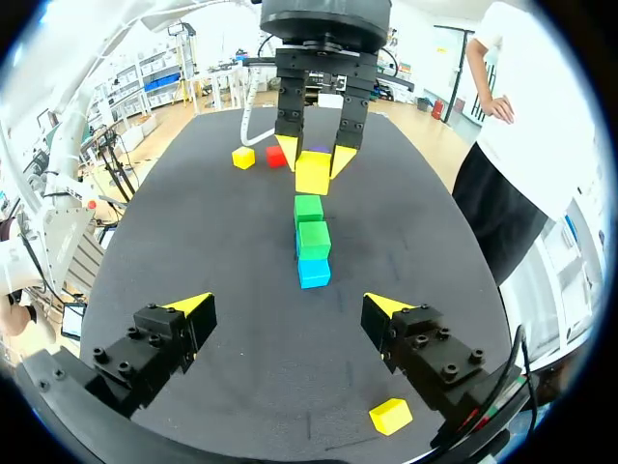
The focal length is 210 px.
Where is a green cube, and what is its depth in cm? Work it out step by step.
Location: (314, 239)
Opposite edges: (314, 221), (314, 259)
Apparent size = 259 - 221 = 38 px
Actual size: about 3.9 cm
Depth = focal length * actual size / apparent size = 210 * 3.9 / 38 = 21.6 cm
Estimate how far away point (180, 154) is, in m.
0.42
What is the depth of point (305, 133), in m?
0.46
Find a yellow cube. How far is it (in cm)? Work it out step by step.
Location: (312, 164)
Opposite edges: (295, 172), (329, 173)
Apparent size = sqrt((329 - 295)^2 + (173 - 172)^2) = 34 px
Actual size: about 3.1 cm
Depth = focal length * actual size / apparent size = 210 * 3.1 / 34 = 19.1 cm
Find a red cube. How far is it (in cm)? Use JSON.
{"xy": [275, 159], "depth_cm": 36.2}
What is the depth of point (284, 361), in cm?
17.6
